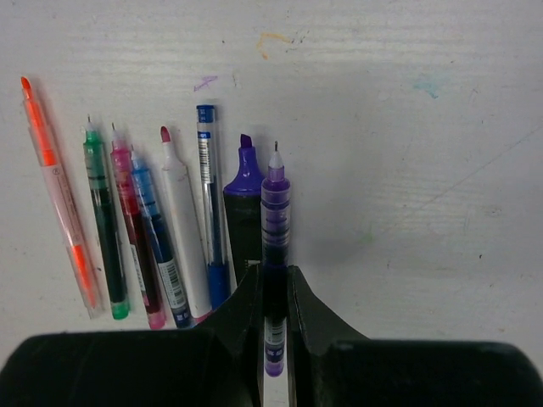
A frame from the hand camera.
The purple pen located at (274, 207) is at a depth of 118 mm.
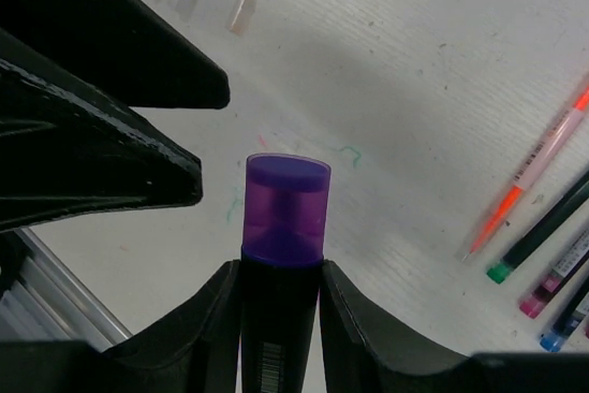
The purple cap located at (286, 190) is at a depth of 121 mm.
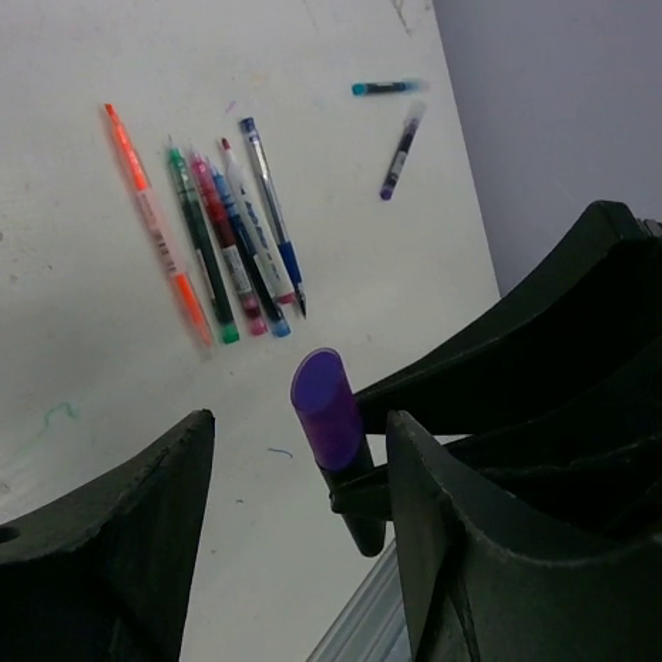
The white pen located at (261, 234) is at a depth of 358 mm.
